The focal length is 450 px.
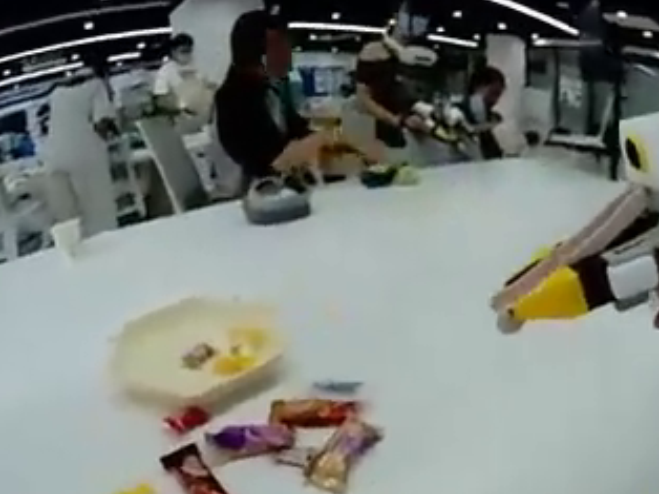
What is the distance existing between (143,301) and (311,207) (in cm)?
42.8

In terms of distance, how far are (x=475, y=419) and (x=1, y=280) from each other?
79.6cm

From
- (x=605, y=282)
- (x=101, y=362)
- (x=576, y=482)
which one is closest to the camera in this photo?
(x=605, y=282)

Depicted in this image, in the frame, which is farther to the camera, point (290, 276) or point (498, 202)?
point (498, 202)

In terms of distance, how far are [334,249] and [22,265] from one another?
1.968 feet

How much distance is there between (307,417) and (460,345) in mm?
196

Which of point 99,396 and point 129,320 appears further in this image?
point 129,320

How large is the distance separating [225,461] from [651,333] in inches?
21.12

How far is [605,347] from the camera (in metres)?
0.444

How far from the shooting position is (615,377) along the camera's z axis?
396mm

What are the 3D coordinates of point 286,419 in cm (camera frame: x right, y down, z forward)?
(-3.5, 14.5, 35.5)

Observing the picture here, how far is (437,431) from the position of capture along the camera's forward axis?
1.138ft

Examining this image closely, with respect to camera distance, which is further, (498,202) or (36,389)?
(498,202)

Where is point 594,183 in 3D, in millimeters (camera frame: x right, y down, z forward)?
(799, -214, 1162)

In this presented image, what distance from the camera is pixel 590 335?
46.9 centimetres

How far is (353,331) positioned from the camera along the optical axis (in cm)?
49.2

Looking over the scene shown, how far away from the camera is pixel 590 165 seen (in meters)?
1.417

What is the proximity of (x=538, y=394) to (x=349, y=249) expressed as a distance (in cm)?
39.0

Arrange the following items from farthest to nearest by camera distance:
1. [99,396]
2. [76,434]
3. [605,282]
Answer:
[99,396] > [76,434] > [605,282]

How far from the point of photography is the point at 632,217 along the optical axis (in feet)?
0.603

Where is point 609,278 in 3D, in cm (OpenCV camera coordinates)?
(13.2, 1.0, 17.9)

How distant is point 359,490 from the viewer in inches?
11.55

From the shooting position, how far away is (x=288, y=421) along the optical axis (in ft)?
1.164
